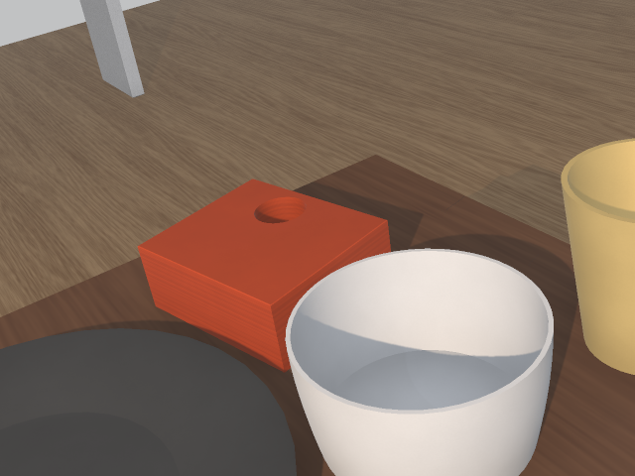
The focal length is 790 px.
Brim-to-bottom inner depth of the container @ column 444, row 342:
0.060 m
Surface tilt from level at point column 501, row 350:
81 degrees
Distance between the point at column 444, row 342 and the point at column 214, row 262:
0.137 m
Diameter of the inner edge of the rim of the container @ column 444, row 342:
0.114 m
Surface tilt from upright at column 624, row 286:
8 degrees
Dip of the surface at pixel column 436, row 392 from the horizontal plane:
0 degrees
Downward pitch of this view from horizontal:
31 degrees
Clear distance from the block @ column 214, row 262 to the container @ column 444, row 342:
0.027 m
